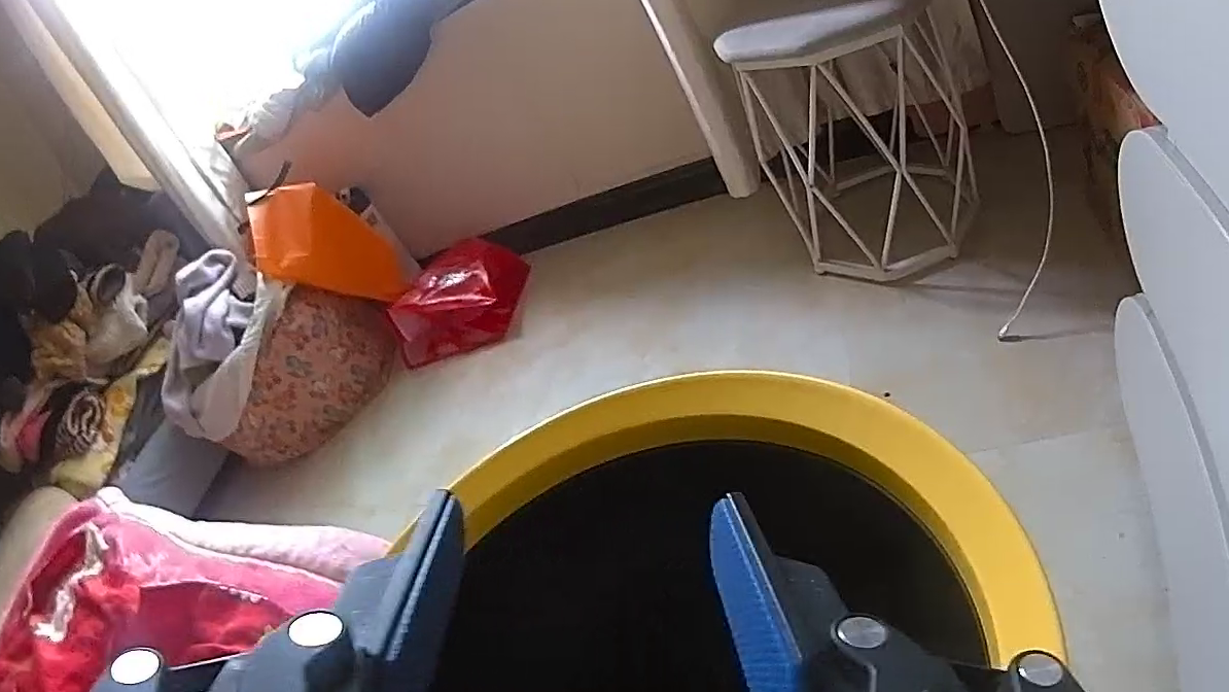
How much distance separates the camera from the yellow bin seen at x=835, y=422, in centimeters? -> roughly 20.6 centimeters
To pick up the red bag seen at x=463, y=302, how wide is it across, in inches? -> roughly 14.7 inches
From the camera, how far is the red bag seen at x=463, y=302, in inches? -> roughly 58.2 inches
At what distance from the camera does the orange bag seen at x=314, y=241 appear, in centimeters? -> roughly 144.0 centimeters
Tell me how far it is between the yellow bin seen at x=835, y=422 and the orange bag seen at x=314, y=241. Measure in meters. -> roughly 1.480 meters
